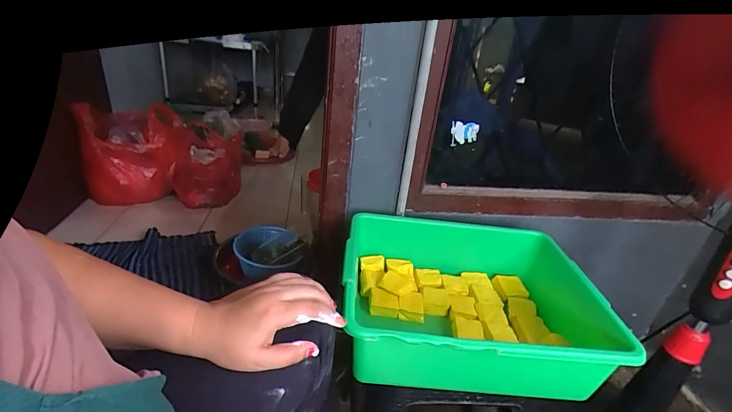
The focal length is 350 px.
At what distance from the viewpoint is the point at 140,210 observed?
1285 mm

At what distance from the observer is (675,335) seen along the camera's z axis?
1.935 feet

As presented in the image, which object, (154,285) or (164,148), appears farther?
(164,148)

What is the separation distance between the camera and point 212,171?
1.292 metres

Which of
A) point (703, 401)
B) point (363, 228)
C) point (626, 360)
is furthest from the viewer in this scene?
point (703, 401)

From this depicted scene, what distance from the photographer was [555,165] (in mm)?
867

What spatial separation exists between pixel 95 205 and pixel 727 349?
1.860 m

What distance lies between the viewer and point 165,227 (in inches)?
50.15

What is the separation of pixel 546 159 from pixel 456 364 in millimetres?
604

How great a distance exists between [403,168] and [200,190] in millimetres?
889

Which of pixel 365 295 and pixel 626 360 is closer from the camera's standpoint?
pixel 626 360

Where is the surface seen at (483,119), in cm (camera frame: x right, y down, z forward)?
(24.9, -18.3, 74.9)

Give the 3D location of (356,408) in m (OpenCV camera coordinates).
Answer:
(-0.016, 0.360, 0.631)

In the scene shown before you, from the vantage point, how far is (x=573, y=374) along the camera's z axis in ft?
1.493

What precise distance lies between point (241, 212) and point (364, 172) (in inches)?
33.64

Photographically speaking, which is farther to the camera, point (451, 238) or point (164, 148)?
point (164, 148)

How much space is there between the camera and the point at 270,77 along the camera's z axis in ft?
7.576

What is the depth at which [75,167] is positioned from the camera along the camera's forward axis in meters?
1.145

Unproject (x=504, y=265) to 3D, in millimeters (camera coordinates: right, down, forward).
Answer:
(277, 119, 712)

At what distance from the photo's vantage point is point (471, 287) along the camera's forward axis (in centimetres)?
66.9

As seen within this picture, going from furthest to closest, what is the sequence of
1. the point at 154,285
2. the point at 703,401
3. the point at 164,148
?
the point at 164,148, the point at 703,401, the point at 154,285

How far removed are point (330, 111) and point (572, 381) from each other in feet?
1.737

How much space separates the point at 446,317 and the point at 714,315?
15.67 inches
